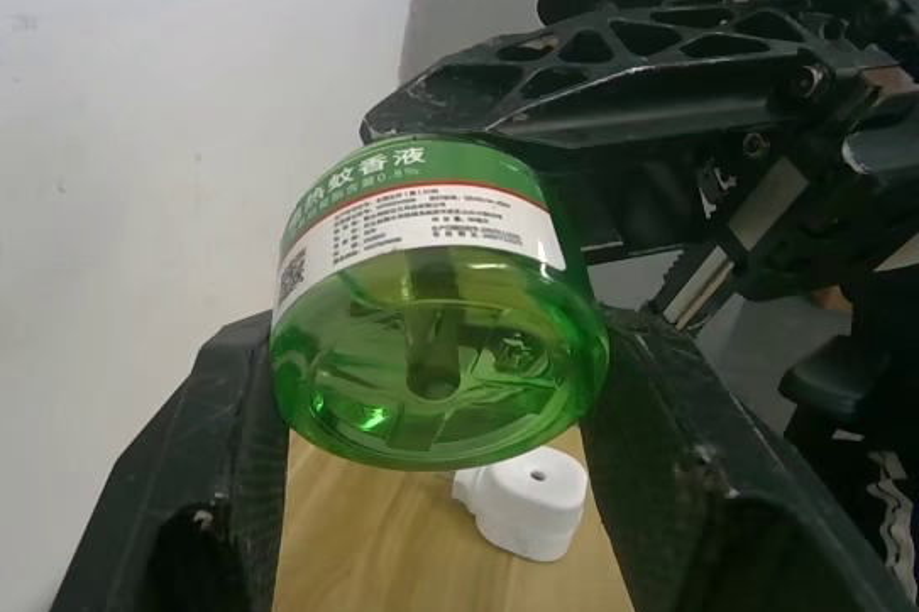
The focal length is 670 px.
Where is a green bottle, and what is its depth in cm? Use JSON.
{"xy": [439, 333], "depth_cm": 7.6}
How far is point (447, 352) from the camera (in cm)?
7.8
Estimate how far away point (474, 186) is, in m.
0.077
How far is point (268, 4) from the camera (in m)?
0.392
